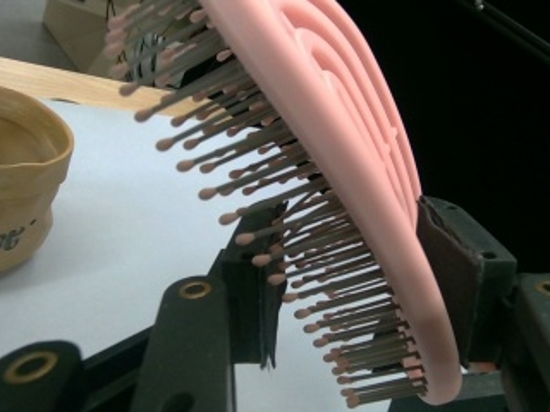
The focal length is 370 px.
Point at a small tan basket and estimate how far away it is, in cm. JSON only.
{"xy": [0, 198], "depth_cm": 15.7}
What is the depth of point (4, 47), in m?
1.361
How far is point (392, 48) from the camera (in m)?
1.131
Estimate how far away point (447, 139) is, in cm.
105.9
